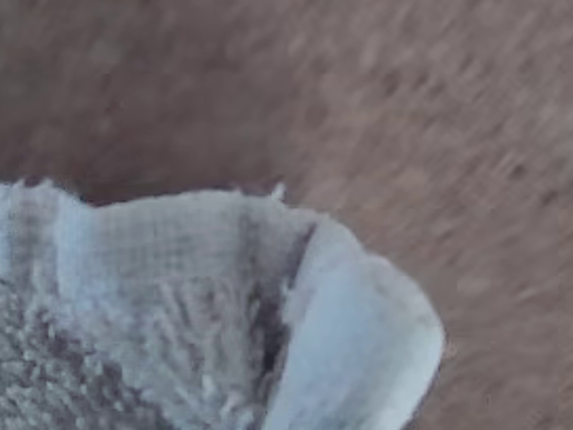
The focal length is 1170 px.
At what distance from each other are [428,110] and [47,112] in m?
0.034

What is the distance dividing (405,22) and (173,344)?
34 mm

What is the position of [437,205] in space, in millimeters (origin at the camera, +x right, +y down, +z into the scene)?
(13, -1, 103)

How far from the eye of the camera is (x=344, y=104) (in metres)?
0.102

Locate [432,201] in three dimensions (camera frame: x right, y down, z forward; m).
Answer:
(0.013, -0.001, 0.103)

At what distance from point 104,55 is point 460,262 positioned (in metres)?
0.037

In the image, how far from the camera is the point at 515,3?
9.9cm

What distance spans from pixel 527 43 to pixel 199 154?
0.101 feet

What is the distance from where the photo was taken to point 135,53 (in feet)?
0.337

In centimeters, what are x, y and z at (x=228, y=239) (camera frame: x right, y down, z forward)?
(-0.5, 0.2, 9.4)

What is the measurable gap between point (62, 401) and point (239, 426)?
0.017 metres

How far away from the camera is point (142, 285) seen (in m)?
0.095

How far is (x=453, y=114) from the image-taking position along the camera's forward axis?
0.102 m

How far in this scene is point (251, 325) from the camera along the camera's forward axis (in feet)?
0.312

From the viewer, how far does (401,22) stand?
101 millimetres

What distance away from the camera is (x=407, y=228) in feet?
0.341

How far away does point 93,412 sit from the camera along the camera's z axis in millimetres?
99

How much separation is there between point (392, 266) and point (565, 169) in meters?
0.020
